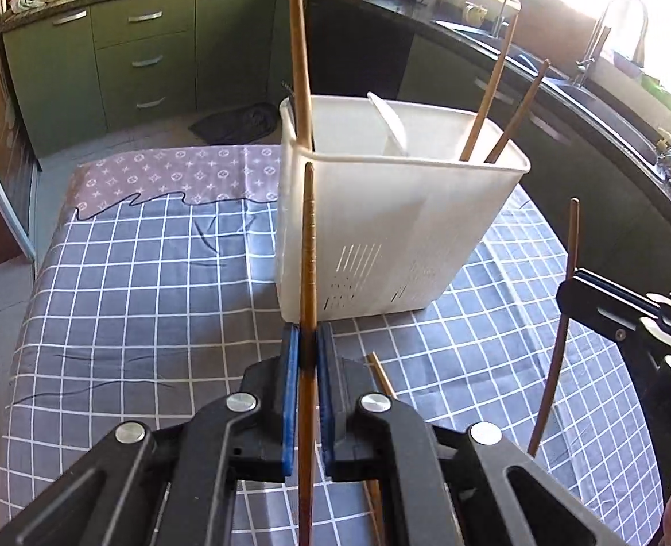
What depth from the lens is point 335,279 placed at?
0.754 ft

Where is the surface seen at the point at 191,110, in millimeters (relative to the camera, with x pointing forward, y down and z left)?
(1560, -828, 728)

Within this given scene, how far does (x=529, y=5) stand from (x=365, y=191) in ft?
4.742

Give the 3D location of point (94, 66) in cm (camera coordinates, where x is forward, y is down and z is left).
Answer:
(106.0, -87.4, 102.4)

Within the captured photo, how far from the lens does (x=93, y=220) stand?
0.293 metres

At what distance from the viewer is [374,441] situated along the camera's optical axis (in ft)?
0.246

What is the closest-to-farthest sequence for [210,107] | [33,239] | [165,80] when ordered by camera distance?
[33,239] < [165,80] < [210,107]

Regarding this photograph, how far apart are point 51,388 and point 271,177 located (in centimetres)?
30.4

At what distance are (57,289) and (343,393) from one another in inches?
11.38

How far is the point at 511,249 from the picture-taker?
383mm

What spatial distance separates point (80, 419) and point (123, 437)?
196 mm

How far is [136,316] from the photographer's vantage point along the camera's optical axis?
247 millimetres

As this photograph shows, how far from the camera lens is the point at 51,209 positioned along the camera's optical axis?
3.712 feet

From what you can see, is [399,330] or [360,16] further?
[360,16]

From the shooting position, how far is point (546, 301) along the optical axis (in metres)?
0.342

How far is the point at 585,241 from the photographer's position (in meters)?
0.712

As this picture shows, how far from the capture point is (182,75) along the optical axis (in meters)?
1.377

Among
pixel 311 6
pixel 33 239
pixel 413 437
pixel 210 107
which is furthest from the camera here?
pixel 210 107

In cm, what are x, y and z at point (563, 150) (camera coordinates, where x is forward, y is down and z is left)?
(67.4, -27.3, -54.9)

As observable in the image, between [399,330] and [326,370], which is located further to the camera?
[399,330]

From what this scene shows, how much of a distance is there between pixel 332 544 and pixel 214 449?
0.596 ft

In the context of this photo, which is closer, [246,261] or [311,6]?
[246,261]

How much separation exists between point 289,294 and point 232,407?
6.43 inches
